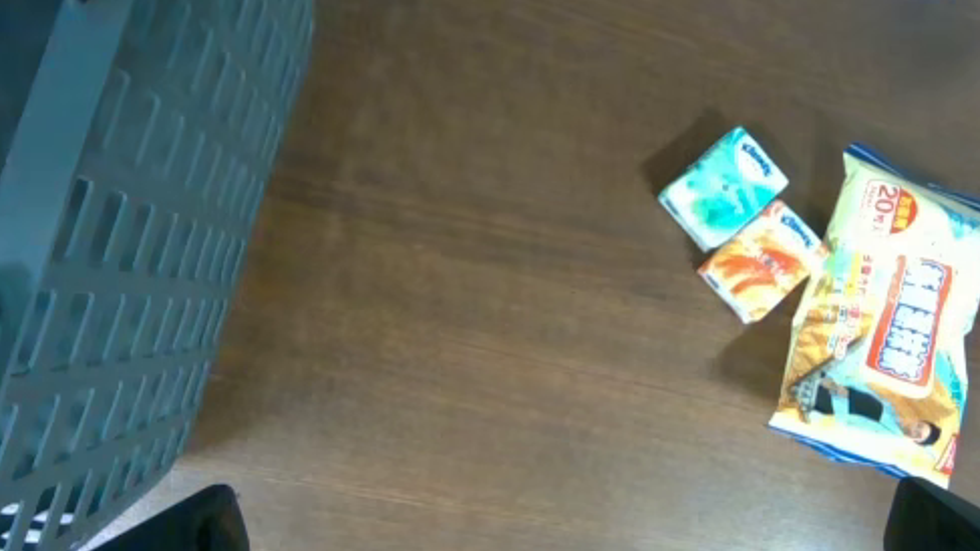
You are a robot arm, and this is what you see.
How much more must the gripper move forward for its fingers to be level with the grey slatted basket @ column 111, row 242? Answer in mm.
The grey slatted basket @ column 111, row 242 is 138 millimetres ahead.
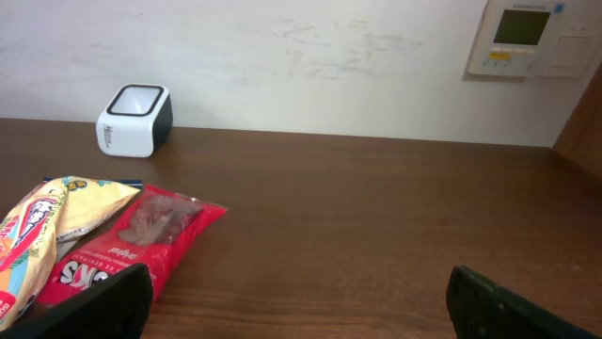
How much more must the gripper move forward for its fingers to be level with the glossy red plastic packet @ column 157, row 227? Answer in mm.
The glossy red plastic packet @ column 157, row 227 is 186 millimetres ahead.
